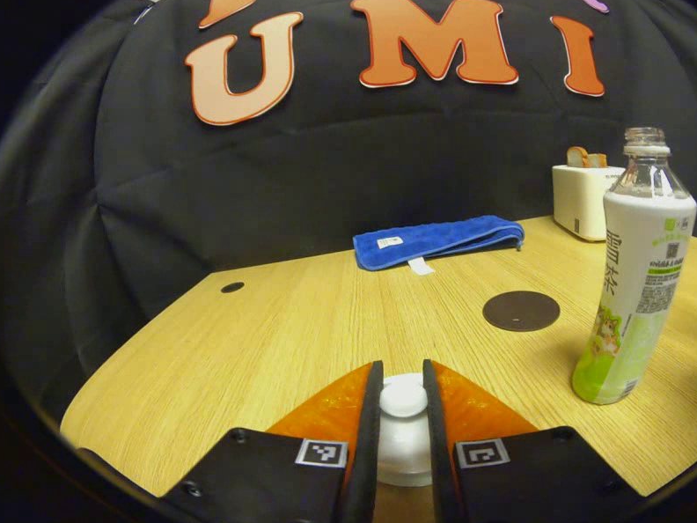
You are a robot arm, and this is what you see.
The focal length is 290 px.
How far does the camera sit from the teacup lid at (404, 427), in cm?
9.4 cm

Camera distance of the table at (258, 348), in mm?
324 mm

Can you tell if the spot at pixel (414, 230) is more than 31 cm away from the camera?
Yes

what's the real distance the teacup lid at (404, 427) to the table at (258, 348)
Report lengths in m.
0.270 m

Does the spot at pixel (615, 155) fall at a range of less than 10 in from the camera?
No

